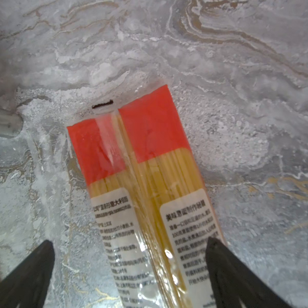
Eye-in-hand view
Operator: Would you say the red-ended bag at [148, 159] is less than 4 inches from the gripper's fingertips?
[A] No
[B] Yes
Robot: B
